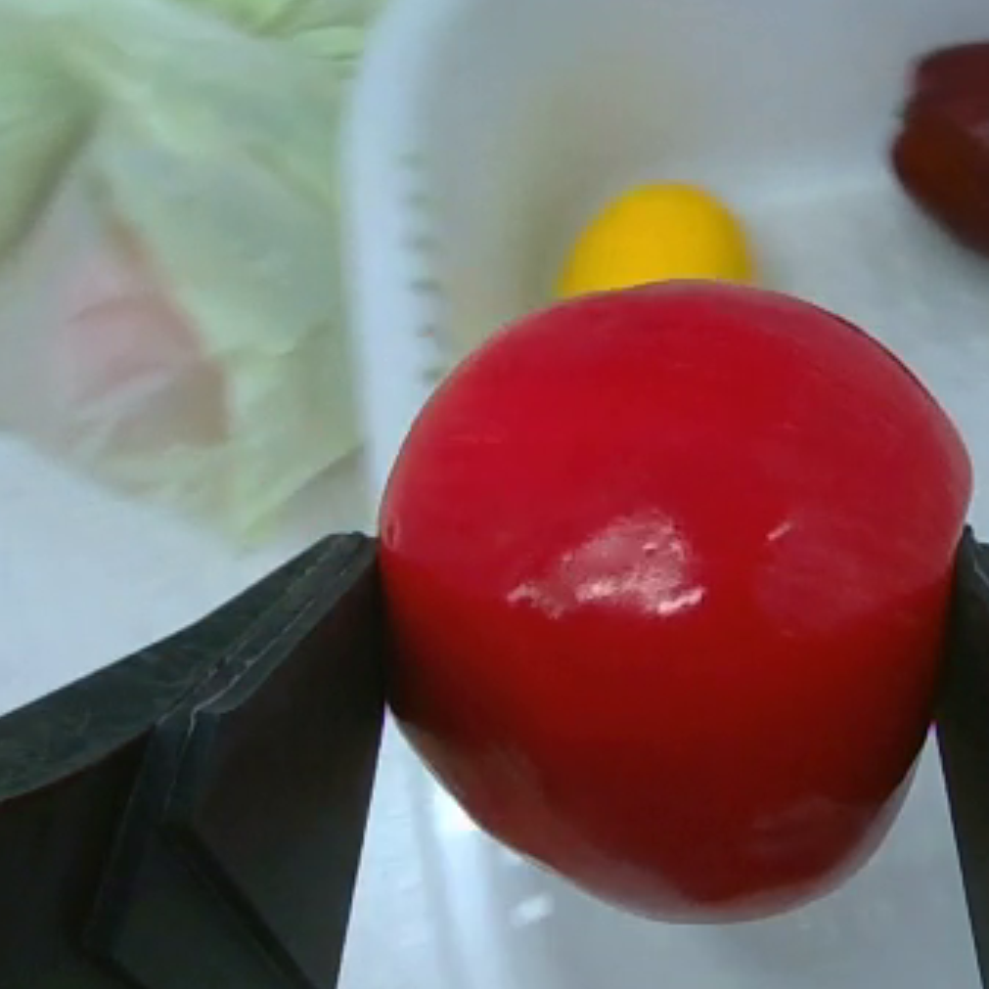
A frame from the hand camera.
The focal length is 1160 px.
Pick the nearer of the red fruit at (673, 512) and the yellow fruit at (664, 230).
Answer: Pretty sure it's the red fruit.
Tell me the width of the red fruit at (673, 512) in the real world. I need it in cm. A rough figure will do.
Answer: 6 centimetres or so.
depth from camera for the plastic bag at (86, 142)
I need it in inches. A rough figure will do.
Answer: The camera is 14 inches from the plastic bag at (86, 142).
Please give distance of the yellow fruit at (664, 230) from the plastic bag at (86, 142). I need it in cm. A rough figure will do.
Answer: Roughly 18 centimetres in a straight line.
